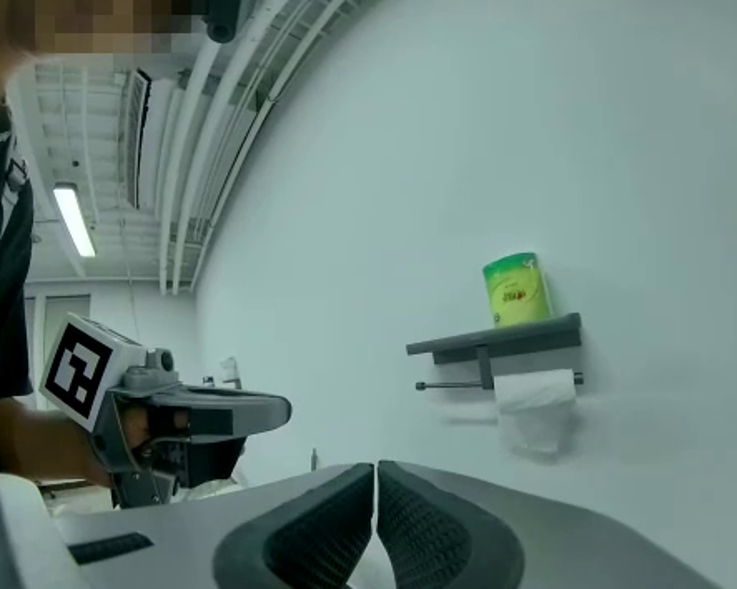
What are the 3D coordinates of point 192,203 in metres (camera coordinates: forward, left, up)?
(1.836, 1.436, 0.788)

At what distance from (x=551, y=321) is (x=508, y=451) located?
0.274 m

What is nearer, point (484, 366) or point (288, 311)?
point (484, 366)

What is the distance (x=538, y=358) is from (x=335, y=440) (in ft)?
2.269

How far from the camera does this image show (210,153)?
154.9cm

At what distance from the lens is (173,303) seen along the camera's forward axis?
3291mm

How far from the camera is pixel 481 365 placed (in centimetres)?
36.0

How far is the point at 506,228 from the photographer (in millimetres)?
425

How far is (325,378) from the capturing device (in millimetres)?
811

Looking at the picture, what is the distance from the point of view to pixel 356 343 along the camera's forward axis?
2.294 feet

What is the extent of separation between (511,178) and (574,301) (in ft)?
0.820

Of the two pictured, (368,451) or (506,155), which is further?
(368,451)

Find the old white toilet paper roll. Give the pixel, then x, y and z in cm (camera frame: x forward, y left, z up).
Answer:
[538, 400], at (27.8, -23.1, -13.6)

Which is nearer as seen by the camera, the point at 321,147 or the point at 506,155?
the point at 506,155

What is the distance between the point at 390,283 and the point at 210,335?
99.48 inches

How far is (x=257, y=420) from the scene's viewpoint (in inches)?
6.79

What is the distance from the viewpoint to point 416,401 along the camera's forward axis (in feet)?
1.757

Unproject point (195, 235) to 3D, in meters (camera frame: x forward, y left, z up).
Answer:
(2.367, 1.789, 0.666)
